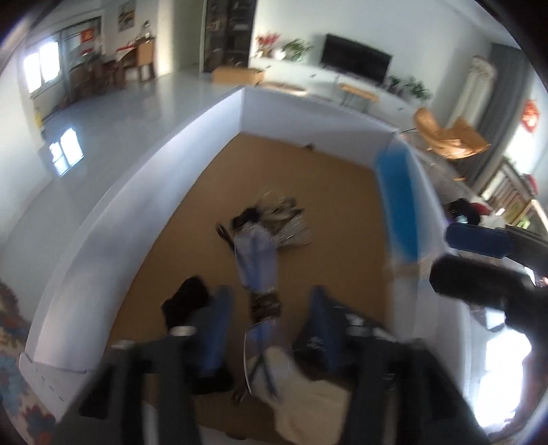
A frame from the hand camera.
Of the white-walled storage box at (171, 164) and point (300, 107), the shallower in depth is the white-walled storage box at (171, 164).
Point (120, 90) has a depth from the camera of 238.1 cm.
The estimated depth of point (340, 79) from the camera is 203.5 cm.
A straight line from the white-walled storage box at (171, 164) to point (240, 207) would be 10.6 cm long.
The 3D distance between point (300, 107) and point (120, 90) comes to 419.8 cm.
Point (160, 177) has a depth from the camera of 21.3 cm.
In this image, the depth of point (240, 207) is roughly 27.0 cm.
